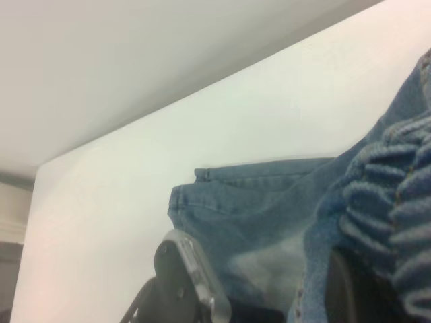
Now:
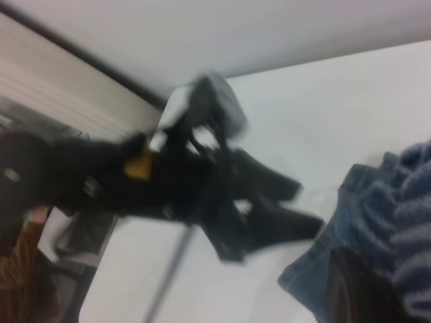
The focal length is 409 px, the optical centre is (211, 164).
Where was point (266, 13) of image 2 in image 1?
[86, 82]
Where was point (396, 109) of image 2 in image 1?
[212, 143]
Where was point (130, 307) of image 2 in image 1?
out of view
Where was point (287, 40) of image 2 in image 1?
[118, 100]
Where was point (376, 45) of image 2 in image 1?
[193, 89]
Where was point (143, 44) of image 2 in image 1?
out of view
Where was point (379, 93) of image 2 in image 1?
[198, 132]
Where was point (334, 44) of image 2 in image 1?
[159, 96]
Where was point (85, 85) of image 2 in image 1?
out of view
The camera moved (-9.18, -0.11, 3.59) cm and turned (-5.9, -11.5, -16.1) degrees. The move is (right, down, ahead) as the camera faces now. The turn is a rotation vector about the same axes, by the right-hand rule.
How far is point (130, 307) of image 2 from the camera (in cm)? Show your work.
Match in image 1: out of view, so can't triangulate
Estimated depth ≈ 79.7 cm
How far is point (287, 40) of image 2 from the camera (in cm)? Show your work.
Match in image 1: (118, 100)
Lens distortion: small
With the camera's turn undone = (118, 100) rotated by (5.9, 11.5, 16.1) degrees = (227, 46)
Parallax in x = 227 - 287 = -60 px
Pixels from centre = 227 - 211 = 16 px
Depth = (focal length · move right - pixels from centre · move ahead) / parallax = (409 · (-9.18) - 16 · 3.59) / (-60) = (-3754.62 - 57.44) / (-60) = -3812.06 / (-60) = 63.5 cm
